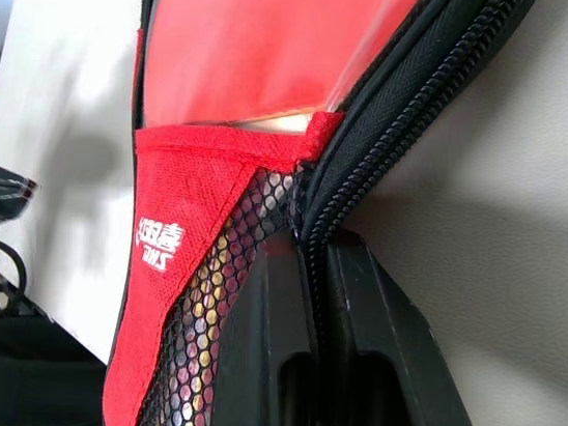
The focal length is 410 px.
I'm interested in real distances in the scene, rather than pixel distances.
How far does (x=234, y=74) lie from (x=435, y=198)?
68 mm

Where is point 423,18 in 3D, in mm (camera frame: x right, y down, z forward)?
(24, -34, 70)

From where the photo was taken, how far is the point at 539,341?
8.1cm

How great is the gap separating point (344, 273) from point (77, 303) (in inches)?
9.59

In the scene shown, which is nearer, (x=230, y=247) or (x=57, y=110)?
(x=230, y=247)

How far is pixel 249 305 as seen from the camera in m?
0.069

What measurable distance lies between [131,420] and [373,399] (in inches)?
3.48

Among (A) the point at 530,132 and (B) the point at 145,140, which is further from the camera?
(B) the point at 145,140

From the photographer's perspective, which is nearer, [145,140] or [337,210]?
[337,210]

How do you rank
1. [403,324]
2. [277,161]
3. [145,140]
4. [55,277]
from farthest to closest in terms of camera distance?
1. [55,277]
2. [145,140]
3. [277,161]
4. [403,324]

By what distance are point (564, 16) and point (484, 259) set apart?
0.052 meters

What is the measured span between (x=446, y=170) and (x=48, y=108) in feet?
1.261

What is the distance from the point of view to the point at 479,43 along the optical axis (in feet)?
0.225

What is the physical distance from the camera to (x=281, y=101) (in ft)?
0.368

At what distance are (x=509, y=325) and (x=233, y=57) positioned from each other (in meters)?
0.100

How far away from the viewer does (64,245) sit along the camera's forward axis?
28.6 cm

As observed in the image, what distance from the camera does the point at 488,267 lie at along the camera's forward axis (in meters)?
0.088

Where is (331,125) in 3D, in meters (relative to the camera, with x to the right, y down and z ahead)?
(0.009, -0.017, 0.081)

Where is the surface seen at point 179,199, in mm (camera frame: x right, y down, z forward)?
(-30, -4, 117)

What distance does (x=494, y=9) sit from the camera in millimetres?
68

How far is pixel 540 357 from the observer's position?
81 mm

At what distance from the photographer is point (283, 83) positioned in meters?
0.111

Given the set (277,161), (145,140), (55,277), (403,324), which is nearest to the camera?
(403,324)
